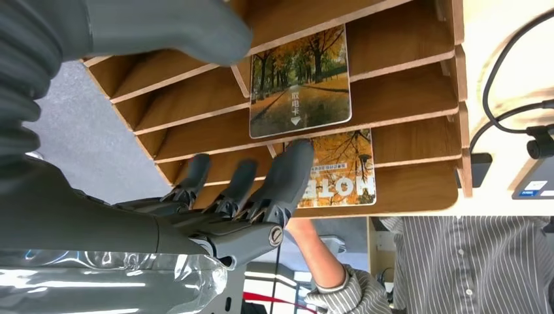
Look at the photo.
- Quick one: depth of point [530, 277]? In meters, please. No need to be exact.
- Close to 0.57m.
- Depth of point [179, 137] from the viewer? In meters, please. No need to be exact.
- 0.21m, roughly.
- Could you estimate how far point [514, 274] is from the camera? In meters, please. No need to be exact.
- I'd say 0.57m.
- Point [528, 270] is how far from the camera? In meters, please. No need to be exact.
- 0.57m from the camera.
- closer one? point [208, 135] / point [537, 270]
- Point [208, 135], by the look of it.
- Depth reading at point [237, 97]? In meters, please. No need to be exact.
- Maybe 0.17m.
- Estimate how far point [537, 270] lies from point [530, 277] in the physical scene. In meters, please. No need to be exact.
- Straight line: 0.02m.
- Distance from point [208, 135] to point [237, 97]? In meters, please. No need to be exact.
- It comes to 0.04m.
